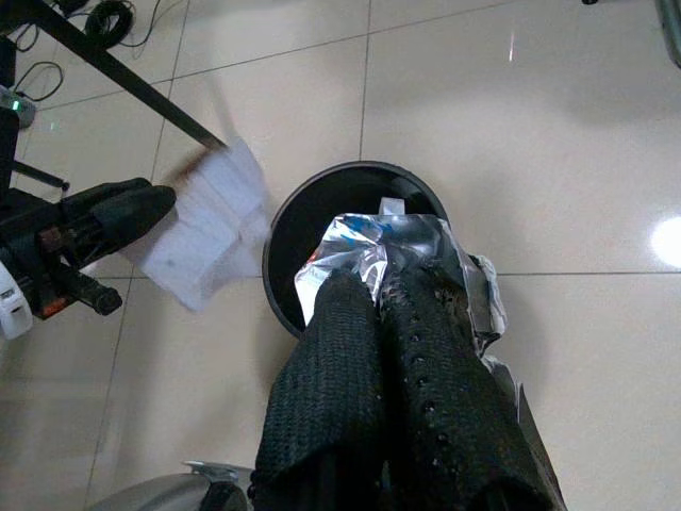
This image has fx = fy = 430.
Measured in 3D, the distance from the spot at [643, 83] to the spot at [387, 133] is 16.9 inches.
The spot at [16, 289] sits 10.3 inches from the camera.
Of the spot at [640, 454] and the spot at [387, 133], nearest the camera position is the spot at [640, 454].
